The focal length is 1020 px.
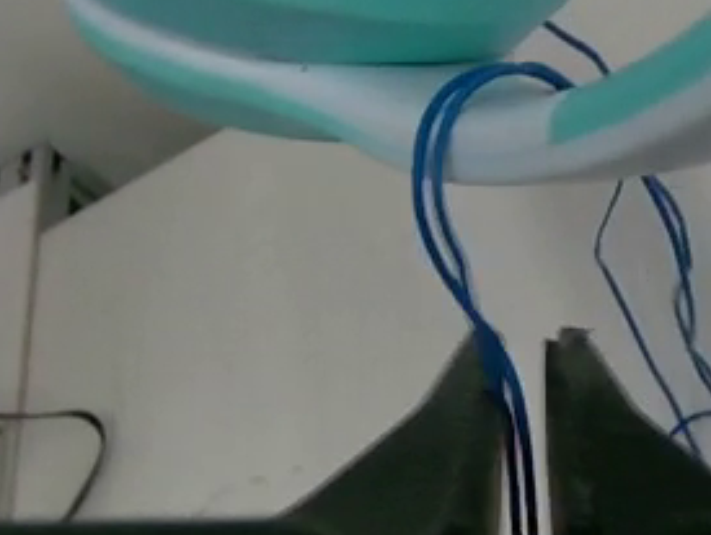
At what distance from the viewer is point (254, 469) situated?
498mm

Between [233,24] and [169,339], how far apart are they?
1.532 ft

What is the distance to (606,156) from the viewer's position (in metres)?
0.098

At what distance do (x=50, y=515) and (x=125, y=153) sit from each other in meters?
0.328

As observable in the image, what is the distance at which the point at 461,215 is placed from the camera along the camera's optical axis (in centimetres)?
51.2

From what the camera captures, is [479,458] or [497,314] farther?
[497,314]

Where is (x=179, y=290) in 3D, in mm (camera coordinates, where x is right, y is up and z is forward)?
(-96, -12, 601)

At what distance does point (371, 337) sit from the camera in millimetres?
502

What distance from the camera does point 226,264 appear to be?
0.591 metres

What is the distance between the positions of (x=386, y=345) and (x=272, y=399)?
0.212 feet

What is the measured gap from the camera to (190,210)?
0.637 meters

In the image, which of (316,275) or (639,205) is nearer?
(639,205)

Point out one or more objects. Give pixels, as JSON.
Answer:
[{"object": "cable", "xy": [425, 161]}]

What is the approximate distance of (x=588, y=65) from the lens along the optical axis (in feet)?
1.699

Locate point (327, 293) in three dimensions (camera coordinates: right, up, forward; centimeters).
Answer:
(-1.3, -1.3, 53.5)

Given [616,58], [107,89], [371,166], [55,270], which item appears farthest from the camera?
[107,89]

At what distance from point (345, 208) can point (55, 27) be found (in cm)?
28.4

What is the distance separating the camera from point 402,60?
0.129 m
